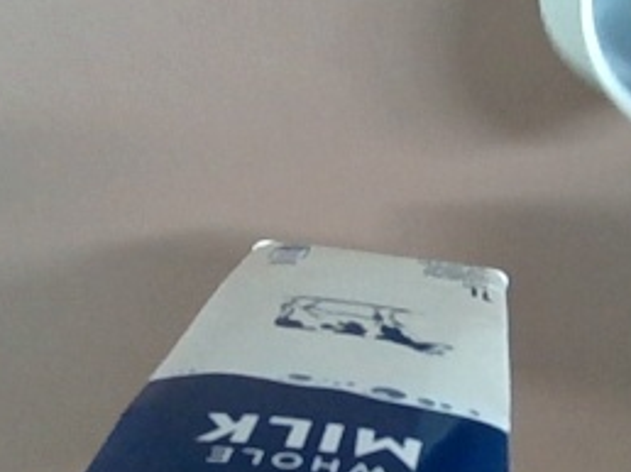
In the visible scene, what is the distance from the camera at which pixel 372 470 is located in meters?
0.133

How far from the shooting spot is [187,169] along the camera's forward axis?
1.241 feet

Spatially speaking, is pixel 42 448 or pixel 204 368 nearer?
pixel 204 368

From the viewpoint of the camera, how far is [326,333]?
18.0cm

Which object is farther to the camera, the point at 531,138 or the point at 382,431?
the point at 531,138

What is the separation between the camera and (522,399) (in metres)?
0.397

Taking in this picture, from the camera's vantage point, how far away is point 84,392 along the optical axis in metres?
0.409

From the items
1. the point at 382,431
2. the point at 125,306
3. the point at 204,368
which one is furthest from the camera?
the point at 125,306

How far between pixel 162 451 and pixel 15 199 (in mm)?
270

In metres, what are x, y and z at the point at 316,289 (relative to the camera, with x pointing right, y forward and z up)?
(0.000, 0.201, -0.012)

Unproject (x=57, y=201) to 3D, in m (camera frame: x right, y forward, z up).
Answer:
(-0.103, 0.385, 0.013)

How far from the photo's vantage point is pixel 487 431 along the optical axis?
0.148 m

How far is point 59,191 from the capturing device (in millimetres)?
384

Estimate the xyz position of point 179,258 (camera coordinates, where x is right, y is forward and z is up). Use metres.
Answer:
(-0.055, 0.389, -0.010)

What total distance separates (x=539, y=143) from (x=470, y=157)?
26 millimetres

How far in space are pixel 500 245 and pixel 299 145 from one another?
88 millimetres

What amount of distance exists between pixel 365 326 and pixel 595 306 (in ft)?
0.737

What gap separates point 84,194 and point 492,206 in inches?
6.36

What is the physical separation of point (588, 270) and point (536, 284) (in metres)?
0.021

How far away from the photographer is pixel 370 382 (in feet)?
0.525

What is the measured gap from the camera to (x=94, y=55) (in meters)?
0.368

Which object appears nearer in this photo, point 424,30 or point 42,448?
point 424,30

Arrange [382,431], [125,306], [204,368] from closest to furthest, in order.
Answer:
[382,431] → [204,368] → [125,306]
